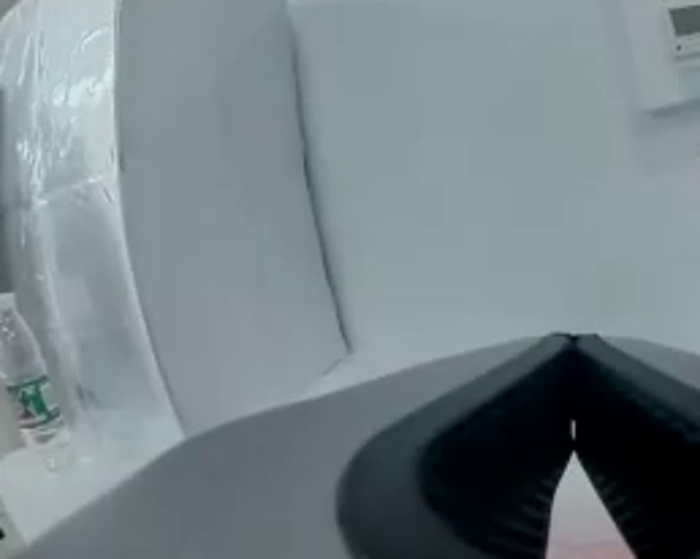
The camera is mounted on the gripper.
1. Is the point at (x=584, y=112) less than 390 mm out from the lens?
Nope.
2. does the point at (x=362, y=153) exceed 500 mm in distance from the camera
Yep.
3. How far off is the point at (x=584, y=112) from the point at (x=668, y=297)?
Around 337 mm.
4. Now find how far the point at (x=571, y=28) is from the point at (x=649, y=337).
Around 539 mm.
